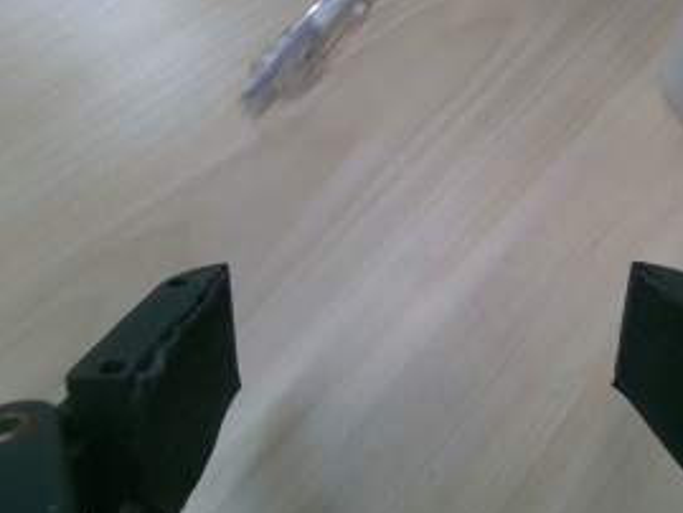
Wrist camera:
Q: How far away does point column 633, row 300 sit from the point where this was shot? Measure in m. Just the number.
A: 0.092
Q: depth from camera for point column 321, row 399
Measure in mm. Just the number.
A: 131
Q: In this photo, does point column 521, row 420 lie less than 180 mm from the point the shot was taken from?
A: Yes.
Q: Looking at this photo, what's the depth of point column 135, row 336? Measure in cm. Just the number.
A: 7.5
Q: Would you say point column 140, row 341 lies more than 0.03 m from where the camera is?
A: Yes.
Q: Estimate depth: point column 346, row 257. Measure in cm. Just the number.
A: 15.0
